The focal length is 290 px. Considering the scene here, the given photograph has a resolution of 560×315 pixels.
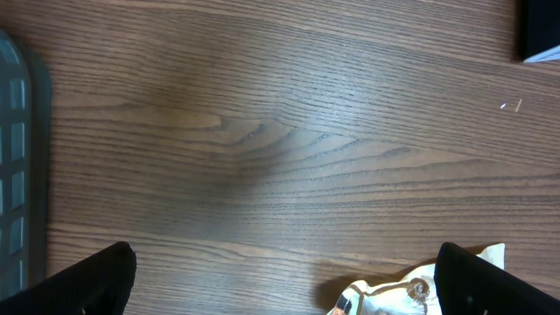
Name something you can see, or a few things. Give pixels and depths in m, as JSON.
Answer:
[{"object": "basket", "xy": [17, 131], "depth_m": 0.201}, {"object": "packet", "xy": [411, 293], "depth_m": 0.310}]

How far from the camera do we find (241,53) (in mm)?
254

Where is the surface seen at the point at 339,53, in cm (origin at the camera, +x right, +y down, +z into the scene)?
(5.3, -9.6, 26.0)

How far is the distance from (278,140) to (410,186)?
14.3 centimetres

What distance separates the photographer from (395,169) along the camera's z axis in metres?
0.28

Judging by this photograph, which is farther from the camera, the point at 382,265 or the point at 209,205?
the point at 382,265

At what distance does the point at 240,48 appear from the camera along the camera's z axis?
253mm

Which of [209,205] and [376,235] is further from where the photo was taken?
[376,235]

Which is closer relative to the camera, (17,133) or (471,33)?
(17,133)

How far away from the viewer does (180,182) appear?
0.883 ft

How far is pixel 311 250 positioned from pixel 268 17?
22.7 centimetres

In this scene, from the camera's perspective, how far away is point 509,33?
0.27 metres

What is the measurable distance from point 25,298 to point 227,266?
9.47 inches

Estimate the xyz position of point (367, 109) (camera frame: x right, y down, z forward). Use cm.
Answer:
(8.2, -4.6, 27.1)

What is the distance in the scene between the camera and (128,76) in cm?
24.9

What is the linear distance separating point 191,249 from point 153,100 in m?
0.15

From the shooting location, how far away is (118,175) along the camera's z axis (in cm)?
26.3

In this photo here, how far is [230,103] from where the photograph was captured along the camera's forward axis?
26.0cm
